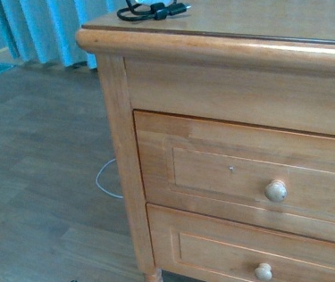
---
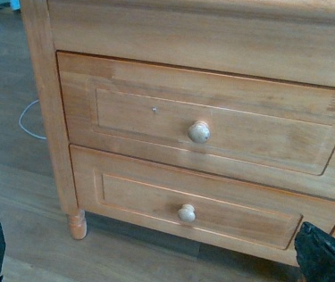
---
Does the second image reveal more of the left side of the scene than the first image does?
no

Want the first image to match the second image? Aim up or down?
down

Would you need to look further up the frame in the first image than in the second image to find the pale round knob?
no

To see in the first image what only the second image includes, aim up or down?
down

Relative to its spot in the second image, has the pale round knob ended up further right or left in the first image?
right

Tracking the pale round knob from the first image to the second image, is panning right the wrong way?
yes

